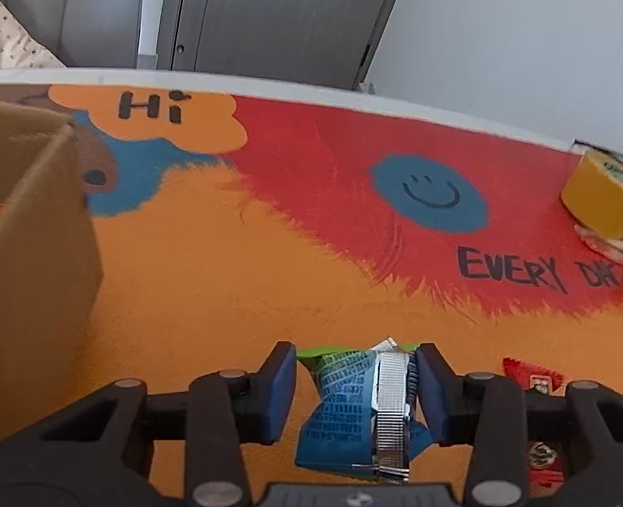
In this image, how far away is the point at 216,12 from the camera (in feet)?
5.285

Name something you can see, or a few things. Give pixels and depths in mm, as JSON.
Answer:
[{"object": "yellow tape roll", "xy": [606, 196], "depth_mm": 358}, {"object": "open cardboard box", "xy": [11, 260], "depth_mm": 109}, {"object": "orange table mat", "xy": [234, 273], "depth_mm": 248}]

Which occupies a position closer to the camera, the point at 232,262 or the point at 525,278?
the point at 232,262

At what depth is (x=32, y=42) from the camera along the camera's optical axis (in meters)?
0.617

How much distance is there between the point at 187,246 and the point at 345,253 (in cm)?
9.1

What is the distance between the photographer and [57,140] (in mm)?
130

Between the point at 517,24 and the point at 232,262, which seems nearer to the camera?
the point at 232,262

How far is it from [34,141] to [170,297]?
0.349 ft

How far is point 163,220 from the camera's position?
0.853 ft

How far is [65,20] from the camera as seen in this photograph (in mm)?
652

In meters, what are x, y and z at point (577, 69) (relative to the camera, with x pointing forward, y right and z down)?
(0.841, 0.557, -0.392)

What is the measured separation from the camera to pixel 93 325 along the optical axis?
203 mm

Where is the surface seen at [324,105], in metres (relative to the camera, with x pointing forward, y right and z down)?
(0.400, 0.010, -0.128)

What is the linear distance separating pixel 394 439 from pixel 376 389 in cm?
1.5

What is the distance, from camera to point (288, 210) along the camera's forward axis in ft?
0.959

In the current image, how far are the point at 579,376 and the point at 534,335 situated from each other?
0.131 feet

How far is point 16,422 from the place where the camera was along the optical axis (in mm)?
117

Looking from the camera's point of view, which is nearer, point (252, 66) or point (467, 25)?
point (467, 25)
